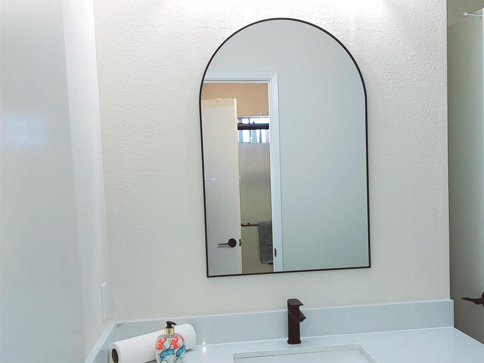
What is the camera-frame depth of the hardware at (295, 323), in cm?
190.7
